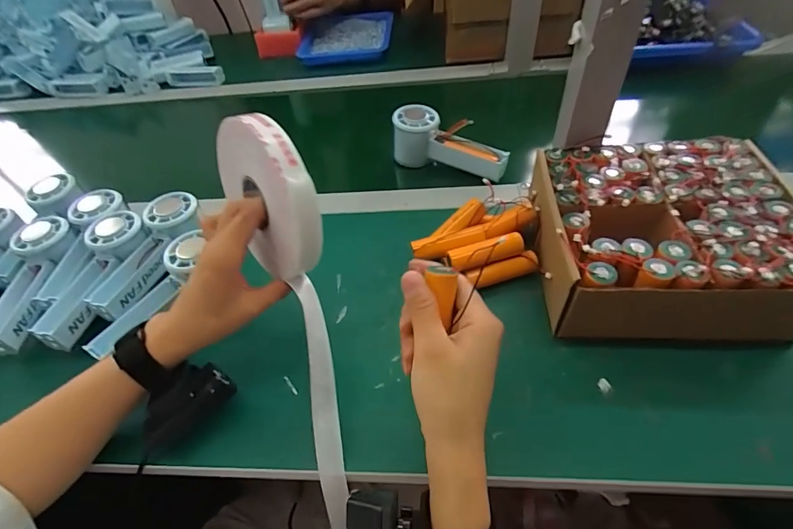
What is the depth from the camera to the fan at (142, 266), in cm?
42.7
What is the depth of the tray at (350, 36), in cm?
81.9
